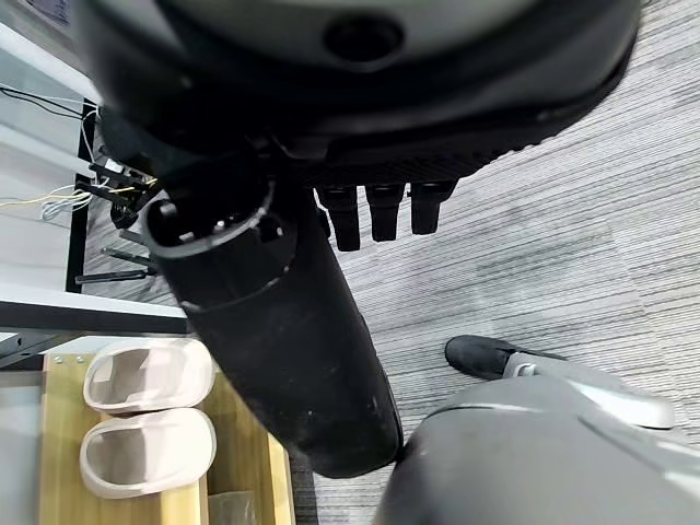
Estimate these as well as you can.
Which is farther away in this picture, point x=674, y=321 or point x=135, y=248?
Point x=135, y=248
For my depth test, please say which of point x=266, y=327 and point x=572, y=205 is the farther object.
Point x=572, y=205
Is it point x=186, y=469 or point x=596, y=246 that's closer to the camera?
Point x=186, y=469
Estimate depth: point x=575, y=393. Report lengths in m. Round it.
Approx. 0.15 m
